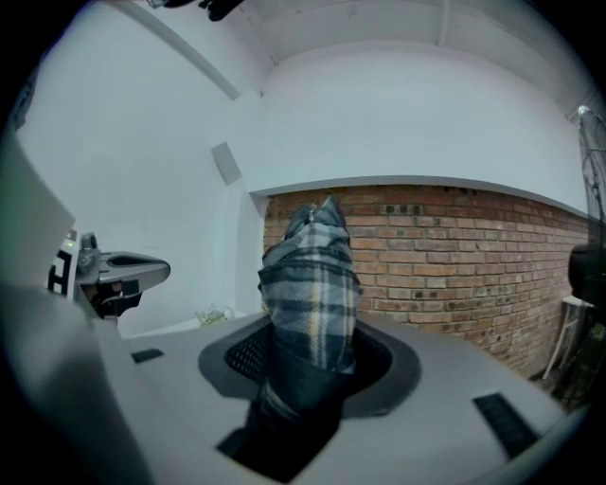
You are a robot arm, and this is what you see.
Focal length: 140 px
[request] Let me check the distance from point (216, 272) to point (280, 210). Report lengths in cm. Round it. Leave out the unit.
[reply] 53
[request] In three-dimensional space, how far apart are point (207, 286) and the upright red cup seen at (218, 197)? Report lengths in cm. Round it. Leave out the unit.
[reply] not in the image
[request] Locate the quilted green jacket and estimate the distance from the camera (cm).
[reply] can't see any quilted green jacket
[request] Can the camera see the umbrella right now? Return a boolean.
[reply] true
